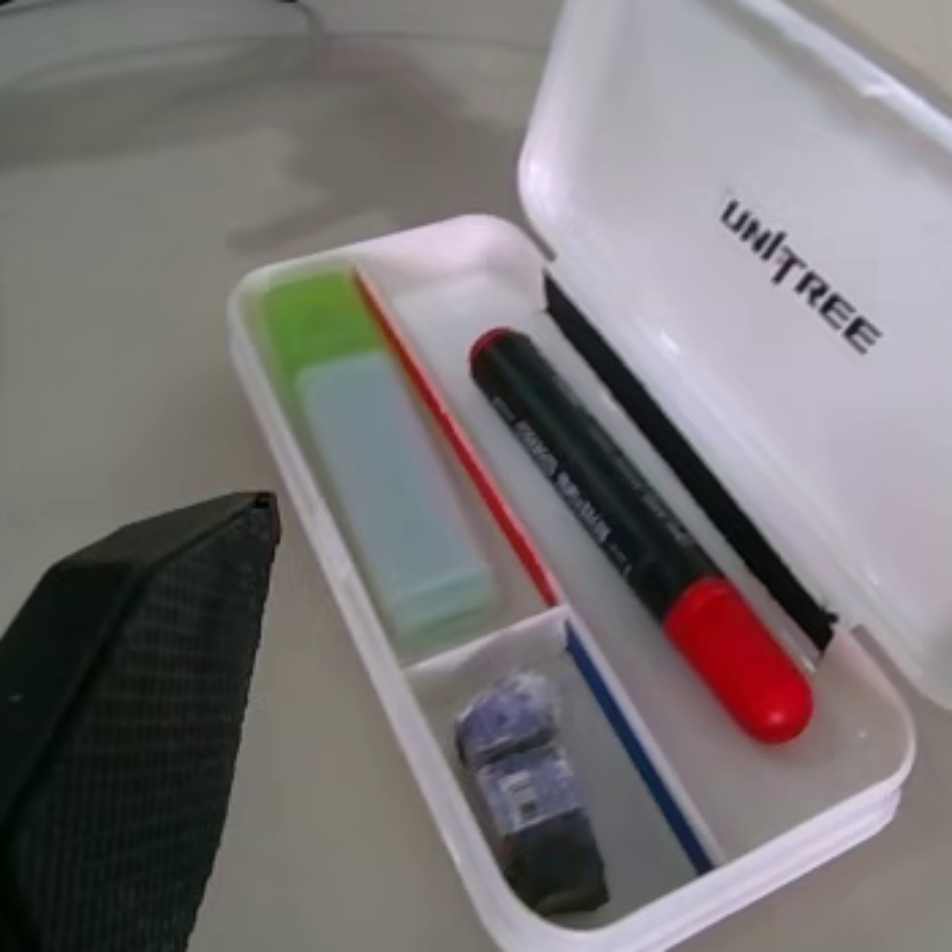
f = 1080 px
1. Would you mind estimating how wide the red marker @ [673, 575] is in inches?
~0.7 inches.
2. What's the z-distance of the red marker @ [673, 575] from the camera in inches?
~9.1 inches.
